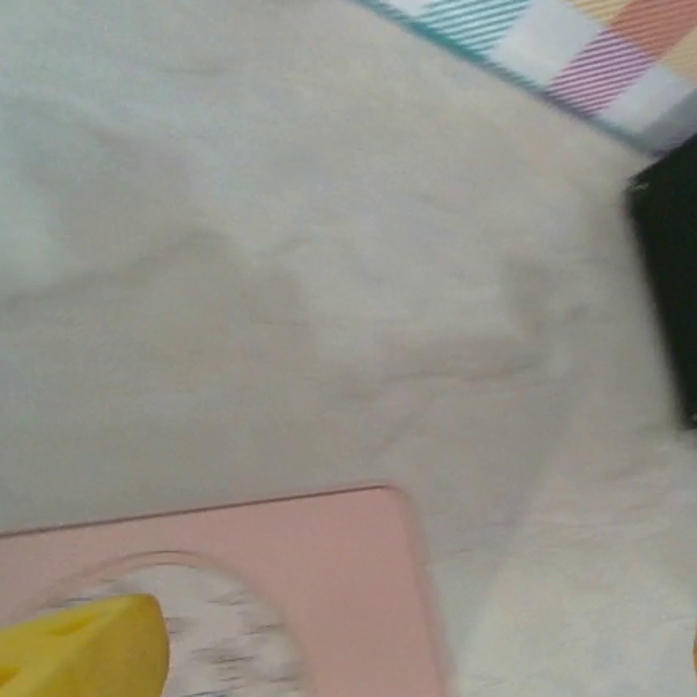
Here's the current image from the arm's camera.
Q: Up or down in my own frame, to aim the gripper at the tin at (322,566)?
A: down
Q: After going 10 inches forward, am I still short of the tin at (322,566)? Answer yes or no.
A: No.
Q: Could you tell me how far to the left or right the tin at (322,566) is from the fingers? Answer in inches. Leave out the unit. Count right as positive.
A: -1.7
